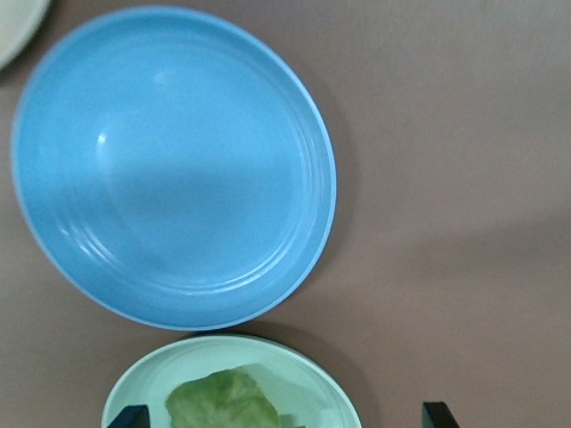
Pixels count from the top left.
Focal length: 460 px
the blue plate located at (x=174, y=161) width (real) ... 19.8 centimetres
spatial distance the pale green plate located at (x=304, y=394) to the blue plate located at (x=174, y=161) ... 18.9 centimetres
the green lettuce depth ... 33.2 centimetres
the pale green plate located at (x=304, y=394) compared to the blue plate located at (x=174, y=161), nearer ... The blue plate
